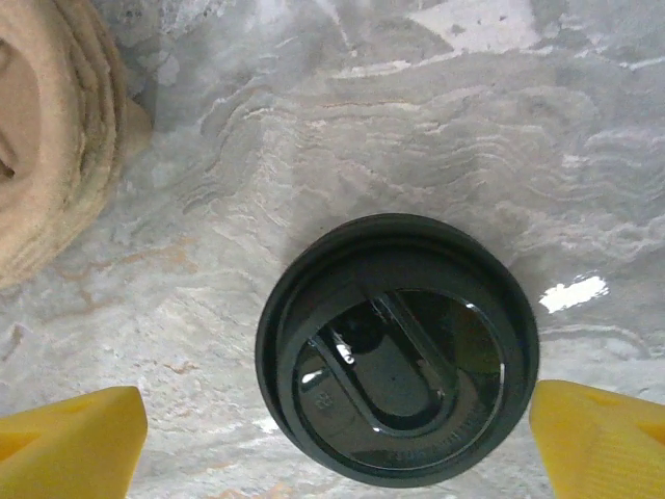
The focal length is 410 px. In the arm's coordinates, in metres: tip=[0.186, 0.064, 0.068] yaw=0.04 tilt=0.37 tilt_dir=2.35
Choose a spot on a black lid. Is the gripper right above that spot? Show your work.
Black lid: pixel (397, 348)
Spot straight below the gripper: (359, 357)
Error right in the image ≈ 0.011 m
Error up in the image ≈ 0.004 m
Image right, in the arm's axes = (cos(yaw), sin(yaw)) = (cos(0.04), sin(0.04)) = (0.999, 0.040)
Image up, in the arm's axes = (-sin(yaw), cos(yaw)) = (-0.040, 0.999)
Move = error right × image right + error up × image up = 0.011 × (0.999, 0.040) + 0.004 × (-0.040, 0.999) = (0.011, 0.004) m
Goal = tip + move = (0.186, 0.064) + (0.011, 0.004) = (0.197, 0.068) m
Distance to move = √(0.011² + 0.004²) = 0.012 m
Lined up (within 0.02 m)? 0.012 < 0.02, so yes
